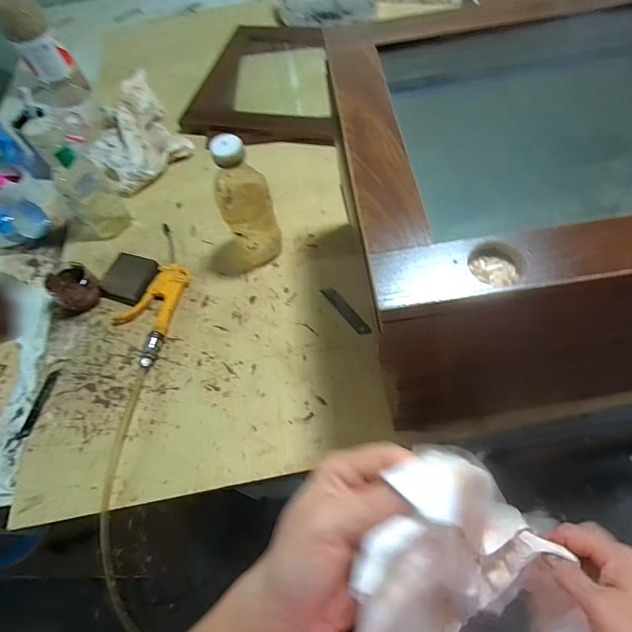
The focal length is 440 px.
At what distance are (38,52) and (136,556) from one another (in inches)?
52.41

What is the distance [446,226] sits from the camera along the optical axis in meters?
0.299

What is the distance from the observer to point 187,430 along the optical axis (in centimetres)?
57.1

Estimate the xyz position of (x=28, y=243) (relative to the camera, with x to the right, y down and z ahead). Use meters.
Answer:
(-0.495, -0.126, 0.775)

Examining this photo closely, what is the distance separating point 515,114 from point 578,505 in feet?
4.372

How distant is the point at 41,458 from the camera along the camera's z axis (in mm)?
576

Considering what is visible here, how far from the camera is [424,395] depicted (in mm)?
528

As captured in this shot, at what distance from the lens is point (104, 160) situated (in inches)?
32.59

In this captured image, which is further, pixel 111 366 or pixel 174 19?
pixel 174 19

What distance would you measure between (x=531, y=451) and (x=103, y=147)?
4.528ft

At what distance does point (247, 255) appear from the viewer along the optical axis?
2.199ft

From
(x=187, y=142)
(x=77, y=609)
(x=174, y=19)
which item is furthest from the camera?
(x=77, y=609)

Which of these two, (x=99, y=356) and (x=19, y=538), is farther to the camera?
(x=19, y=538)

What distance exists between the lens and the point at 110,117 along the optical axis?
0.864 metres

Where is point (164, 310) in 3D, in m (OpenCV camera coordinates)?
(-0.223, -0.009, 0.657)

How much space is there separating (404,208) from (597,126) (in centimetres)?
17.8

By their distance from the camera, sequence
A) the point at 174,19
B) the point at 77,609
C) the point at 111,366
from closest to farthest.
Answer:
the point at 111,366 → the point at 174,19 → the point at 77,609

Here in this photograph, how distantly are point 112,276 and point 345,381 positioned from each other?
0.402 meters

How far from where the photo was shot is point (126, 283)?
26.63 inches

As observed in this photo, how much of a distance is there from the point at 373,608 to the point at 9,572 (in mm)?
1681

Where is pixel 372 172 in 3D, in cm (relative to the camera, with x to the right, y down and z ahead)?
(4.5, -11.0, 33.0)

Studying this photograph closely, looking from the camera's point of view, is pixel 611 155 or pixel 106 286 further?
pixel 106 286

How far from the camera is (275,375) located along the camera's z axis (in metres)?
0.591
